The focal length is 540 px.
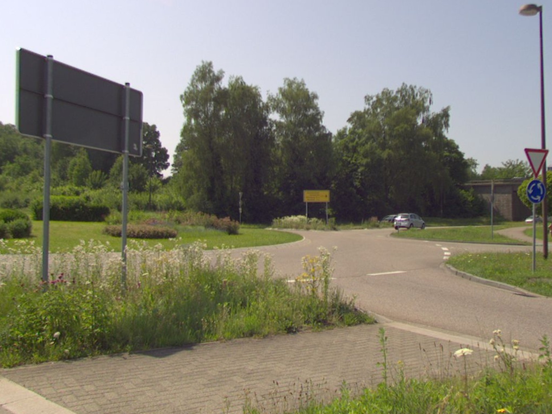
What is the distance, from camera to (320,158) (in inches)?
2743

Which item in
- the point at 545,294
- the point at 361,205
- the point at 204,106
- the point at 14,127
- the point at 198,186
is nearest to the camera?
the point at 14,127

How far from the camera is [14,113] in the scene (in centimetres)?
697

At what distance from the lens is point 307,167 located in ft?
217

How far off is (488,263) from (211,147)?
49.4 metres

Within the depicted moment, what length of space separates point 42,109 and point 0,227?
50.2 feet

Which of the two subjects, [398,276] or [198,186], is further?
[198,186]

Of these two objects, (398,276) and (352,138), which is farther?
(352,138)

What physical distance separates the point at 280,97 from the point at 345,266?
5410 centimetres

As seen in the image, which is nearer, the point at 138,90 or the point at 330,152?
the point at 138,90

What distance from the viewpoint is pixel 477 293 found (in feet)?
36.4

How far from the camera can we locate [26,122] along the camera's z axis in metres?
7.18

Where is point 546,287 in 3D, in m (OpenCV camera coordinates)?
(5.75, 1.66, 11.43)

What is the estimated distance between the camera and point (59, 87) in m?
7.76

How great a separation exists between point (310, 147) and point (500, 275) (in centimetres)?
5472

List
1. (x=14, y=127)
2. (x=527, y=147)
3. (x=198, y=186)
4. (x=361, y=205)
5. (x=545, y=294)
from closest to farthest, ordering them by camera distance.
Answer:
1. (x=14, y=127)
2. (x=545, y=294)
3. (x=527, y=147)
4. (x=198, y=186)
5. (x=361, y=205)

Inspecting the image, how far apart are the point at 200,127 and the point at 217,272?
5387 centimetres

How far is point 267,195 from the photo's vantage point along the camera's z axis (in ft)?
218

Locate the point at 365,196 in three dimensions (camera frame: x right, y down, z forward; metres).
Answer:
(12.39, -1.36, 74.41)

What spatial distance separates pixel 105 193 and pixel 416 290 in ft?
233

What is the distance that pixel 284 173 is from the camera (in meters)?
69.8

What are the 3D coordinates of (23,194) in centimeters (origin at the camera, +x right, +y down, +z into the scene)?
(-3558, -175, 7717)

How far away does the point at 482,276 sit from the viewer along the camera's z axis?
1381 centimetres
